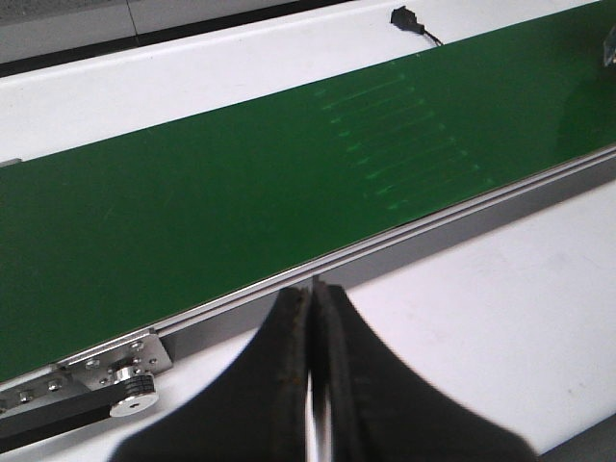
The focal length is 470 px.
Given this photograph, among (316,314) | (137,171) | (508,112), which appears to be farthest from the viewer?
(508,112)

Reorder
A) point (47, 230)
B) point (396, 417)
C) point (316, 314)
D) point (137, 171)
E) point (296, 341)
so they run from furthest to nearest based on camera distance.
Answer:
1. point (137, 171)
2. point (47, 230)
3. point (316, 314)
4. point (296, 341)
5. point (396, 417)

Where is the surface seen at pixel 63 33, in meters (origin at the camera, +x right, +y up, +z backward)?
(-0.241, 0.173, -0.467)

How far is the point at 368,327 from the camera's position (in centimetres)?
9.5

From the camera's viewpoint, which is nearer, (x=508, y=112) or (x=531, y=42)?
(x=508, y=112)

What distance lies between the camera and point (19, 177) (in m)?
0.323

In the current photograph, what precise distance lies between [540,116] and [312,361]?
338mm

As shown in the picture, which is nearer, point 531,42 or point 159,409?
point 159,409

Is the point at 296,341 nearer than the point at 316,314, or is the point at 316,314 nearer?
the point at 296,341

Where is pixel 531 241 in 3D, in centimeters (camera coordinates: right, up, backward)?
(18.5, -2.6, -39.3)

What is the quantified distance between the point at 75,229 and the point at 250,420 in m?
0.278

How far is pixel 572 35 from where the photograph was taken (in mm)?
433

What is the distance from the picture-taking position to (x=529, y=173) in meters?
0.342

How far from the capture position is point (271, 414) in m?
0.065

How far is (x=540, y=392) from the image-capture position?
1.071 feet

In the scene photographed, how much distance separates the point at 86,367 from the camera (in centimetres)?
26.8

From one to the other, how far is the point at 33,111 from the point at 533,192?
0.447m

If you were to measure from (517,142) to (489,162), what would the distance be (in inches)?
1.24

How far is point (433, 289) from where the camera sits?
366mm

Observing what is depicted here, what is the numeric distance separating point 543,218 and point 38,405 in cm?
39.2

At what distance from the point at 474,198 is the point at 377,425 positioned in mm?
289

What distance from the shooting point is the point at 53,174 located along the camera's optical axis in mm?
325

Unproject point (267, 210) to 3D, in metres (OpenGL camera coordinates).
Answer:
(-0.028, 0.000, -0.317)
